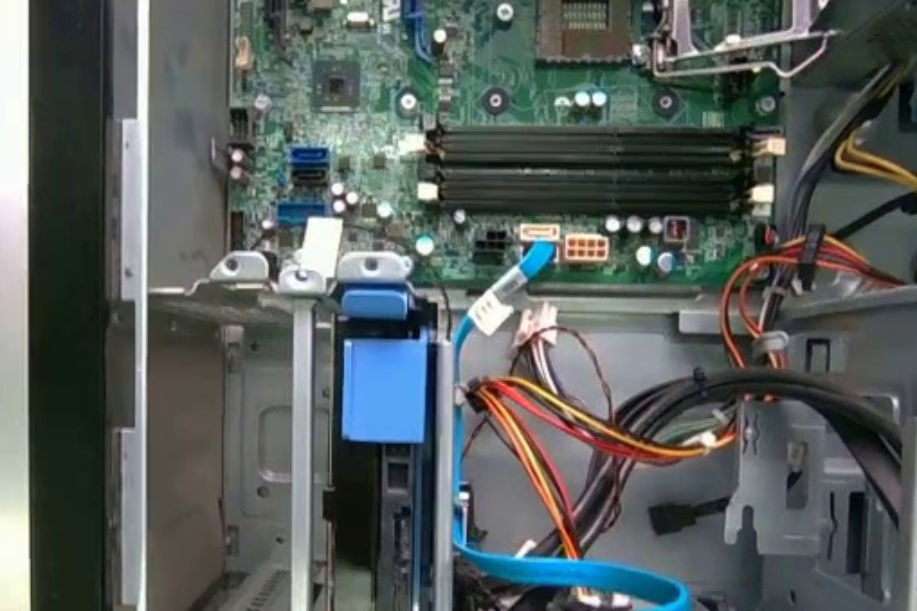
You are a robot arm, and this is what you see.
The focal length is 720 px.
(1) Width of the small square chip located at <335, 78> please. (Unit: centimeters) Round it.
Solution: 2 cm
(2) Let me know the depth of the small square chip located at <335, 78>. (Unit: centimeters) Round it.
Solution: 32 cm
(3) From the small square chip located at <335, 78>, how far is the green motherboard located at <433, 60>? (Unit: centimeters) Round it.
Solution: 4 cm
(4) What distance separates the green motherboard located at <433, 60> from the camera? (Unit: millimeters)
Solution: 317 mm
